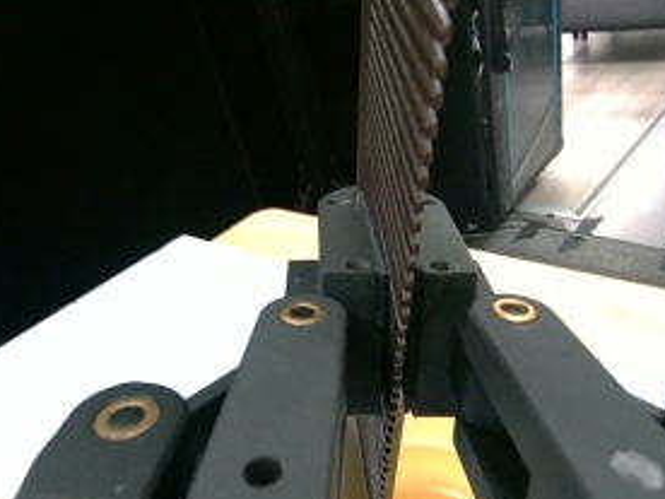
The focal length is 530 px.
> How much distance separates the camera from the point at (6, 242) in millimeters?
Somewhere near 1008 mm.
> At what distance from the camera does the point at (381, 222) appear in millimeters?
Maybe 92 mm.
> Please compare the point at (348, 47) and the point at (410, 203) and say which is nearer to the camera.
The point at (410, 203) is closer.
